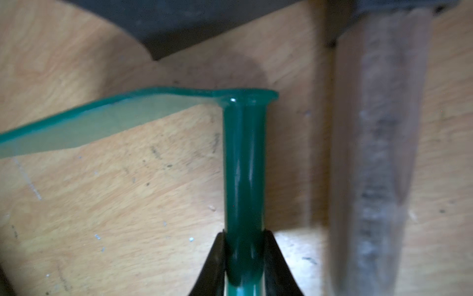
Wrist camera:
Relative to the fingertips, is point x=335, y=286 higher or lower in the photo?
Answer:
Lower.
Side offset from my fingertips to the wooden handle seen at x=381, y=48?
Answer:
Right 4.6 centimetres.
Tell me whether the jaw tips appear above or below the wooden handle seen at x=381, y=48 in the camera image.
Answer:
Below.
